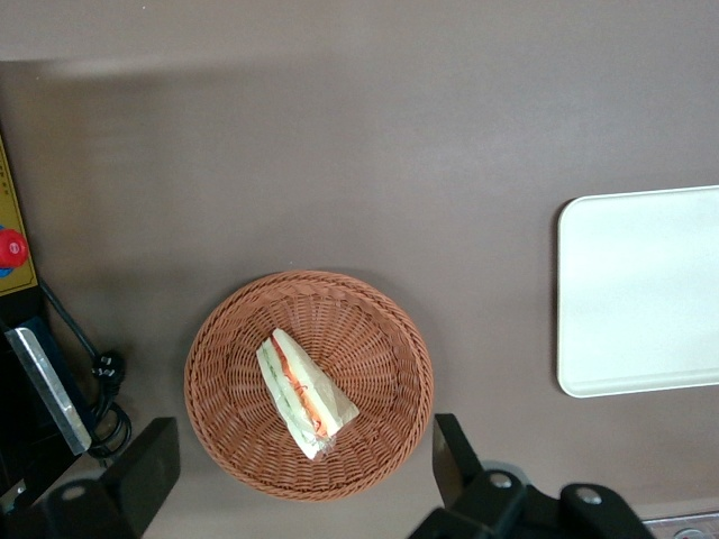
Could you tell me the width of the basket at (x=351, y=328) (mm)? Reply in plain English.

The width across the basket at (x=351, y=328) works out to 289 mm.

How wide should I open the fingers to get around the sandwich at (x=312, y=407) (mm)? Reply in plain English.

The width of the sandwich at (x=312, y=407) is 67 mm.

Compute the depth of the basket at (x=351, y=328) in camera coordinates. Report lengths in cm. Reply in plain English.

The camera is separated from the basket at (x=351, y=328) by 54 cm.

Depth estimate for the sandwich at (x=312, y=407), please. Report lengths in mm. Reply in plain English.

From the viewpoint of this photo, the sandwich at (x=312, y=407) is 459 mm away.

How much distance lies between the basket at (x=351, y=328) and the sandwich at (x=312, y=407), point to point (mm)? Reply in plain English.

The basket at (x=351, y=328) and the sandwich at (x=312, y=407) sit about 116 mm from each other.

